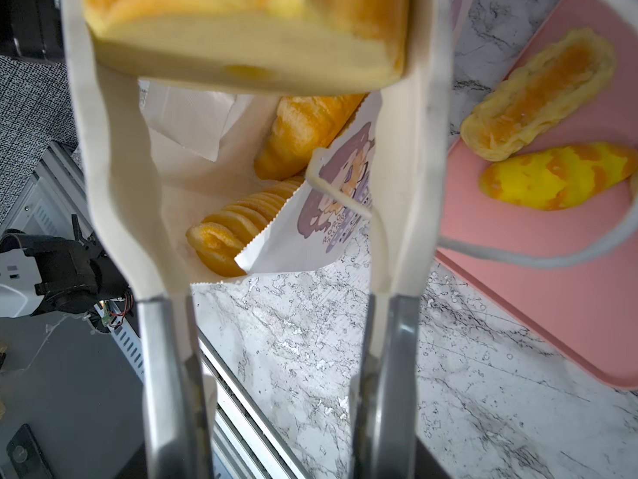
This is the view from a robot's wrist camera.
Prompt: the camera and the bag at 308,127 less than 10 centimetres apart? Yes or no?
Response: no

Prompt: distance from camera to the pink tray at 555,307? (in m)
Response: The camera is 0.344 metres from the pink tray at 555,307.

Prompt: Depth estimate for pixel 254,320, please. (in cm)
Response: It's 41.2 centimetres away.

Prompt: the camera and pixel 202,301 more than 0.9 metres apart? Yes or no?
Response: no

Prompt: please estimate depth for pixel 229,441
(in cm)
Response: Estimated at 41.0 centimetres.

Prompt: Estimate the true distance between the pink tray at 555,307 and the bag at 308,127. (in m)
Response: Best guess: 0.325 metres.

